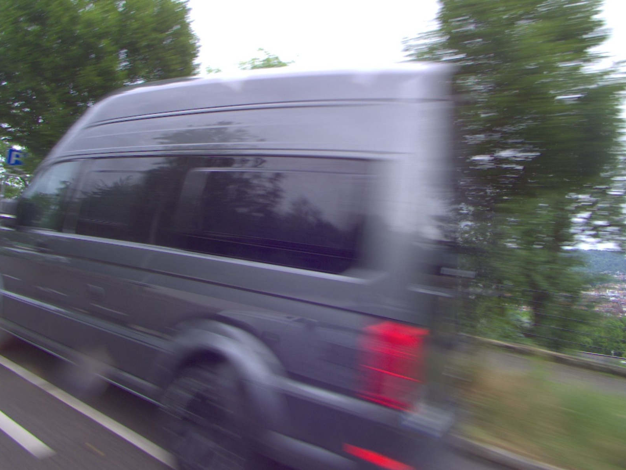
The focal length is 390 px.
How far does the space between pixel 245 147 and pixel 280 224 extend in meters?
0.69

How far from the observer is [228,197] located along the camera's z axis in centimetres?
257

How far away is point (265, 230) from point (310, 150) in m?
0.58

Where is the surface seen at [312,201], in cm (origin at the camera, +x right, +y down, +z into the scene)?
(-1, -19, 226)

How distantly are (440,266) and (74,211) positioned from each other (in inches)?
130

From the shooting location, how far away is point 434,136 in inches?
88.4

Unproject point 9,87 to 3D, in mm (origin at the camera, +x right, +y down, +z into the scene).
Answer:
(-5225, -2432, 6663)

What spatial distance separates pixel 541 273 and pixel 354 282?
10387 millimetres

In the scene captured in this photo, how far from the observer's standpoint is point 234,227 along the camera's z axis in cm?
253

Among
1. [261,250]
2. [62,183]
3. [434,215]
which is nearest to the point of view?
[434,215]

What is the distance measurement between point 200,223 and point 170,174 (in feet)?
2.12

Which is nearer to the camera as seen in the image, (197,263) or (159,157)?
(197,263)

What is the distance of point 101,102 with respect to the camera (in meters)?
3.93

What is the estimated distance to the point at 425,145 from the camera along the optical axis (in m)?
2.16

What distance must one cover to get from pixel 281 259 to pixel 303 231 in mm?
220

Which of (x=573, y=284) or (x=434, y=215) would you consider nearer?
(x=434, y=215)

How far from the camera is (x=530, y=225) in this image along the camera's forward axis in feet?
30.9

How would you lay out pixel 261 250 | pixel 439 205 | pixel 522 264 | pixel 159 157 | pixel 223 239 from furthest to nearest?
pixel 522 264
pixel 159 157
pixel 223 239
pixel 261 250
pixel 439 205

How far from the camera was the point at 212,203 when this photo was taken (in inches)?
103

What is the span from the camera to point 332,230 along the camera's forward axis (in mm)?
2147

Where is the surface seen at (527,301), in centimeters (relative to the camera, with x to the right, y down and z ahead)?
(586, 174, 1055)

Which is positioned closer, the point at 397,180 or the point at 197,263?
the point at 397,180

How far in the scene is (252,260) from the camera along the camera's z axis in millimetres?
2554
